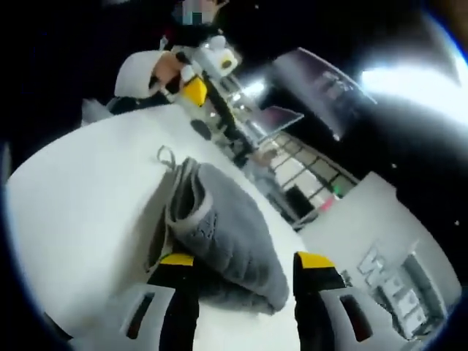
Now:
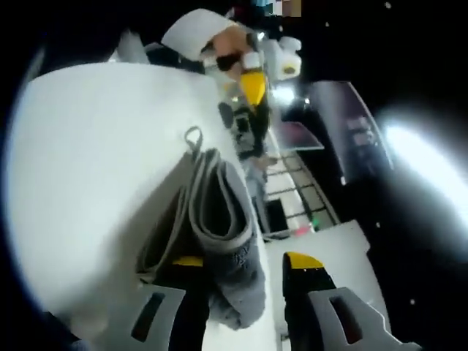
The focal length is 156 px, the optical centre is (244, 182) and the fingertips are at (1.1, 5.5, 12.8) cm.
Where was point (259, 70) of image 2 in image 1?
[195, 77]
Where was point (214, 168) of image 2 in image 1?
[190, 173]
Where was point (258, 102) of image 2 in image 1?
[203, 103]
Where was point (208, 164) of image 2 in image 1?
[184, 171]
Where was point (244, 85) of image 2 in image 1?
[190, 95]
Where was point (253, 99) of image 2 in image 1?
[199, 102]
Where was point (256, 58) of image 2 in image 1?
[190, 69]
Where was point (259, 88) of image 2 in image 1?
[200, 91]
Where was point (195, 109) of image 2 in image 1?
[166, 135]
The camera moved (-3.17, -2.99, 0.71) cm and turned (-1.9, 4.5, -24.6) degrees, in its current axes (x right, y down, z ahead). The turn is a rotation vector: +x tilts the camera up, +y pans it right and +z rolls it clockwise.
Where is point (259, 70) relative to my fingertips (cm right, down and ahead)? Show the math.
Same point in image 1: (195, 77)
Lens distortion: too large to triangulate
Estimated depth: about 15.9 cm
Right of the camera: about 1.9 cm
Down from the camera: about -14.2 cm
From the fingertips = (right, down, depth) - fingertips = (1.9, -14.2, 15.9) - (1.1, 5.5, 12.8) = (0.8, -19.7, 3.1) cm
Is that point where the fingertips would close? no
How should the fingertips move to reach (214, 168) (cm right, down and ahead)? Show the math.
Same point in image 1: (190, 173)
Lens distortion: small
With the camera's turn undone = (190, 173) rotated by (1.9, -4.5, 24.6) degrees = (186, 143)
Shift in x = 186 - 214 = -28 px
Pixels from centre = 186 - 244 = -58 px
Depth = (focal length * move right - pixels from centre * move ahead) / shift = (156 * (-3.17) - (-58) * 0.71) / (-28) = (-494.52 - (-41.18)) / (-28) = -453.34 / (-28) = 16.2 cm
Right of the camera = (x - centre x) * depth / focal length = (214 - 244) * 16.2 / 156 = -3.1 cm
Down from the camera = (y - centre y) * depth / focal length = (168 - 182) * 16.2 / 156 = -1.5 cm
From the fingertips = (right, down, depth) - fingertips = (-3.1, -1.5, 16.2) - (1.1, 5.5, 12.8) = (-4.2, -7.0, 3.4) cm
Is that point where the fingertips would close? no
